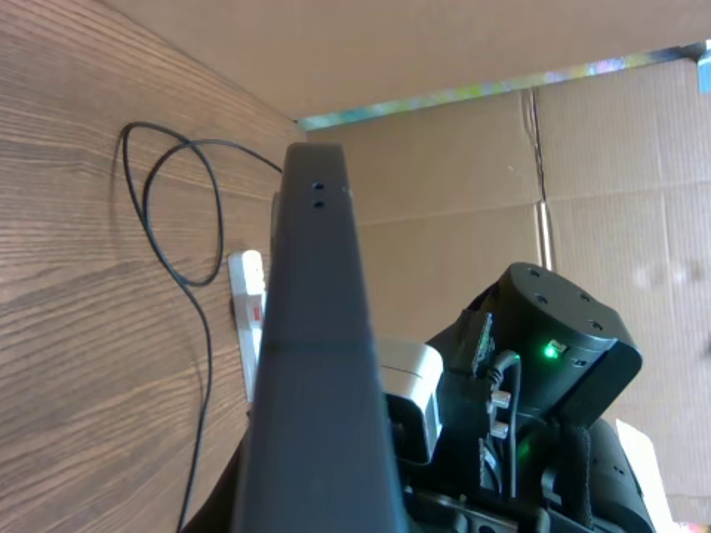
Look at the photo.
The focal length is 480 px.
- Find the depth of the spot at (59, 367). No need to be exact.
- It's roughly 357 millimetres from the lens.
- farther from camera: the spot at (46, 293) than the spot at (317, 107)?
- no
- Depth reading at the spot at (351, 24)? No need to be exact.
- Roughly 589 millimetres from the viewpoint.
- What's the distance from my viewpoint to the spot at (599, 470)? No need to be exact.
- The depth is 256 millimetres.
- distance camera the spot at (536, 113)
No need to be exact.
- Around 922 millimetres.
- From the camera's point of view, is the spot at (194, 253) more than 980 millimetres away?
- no
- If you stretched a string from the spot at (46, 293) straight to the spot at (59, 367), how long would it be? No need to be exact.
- Around 59 millimetres, point to point.
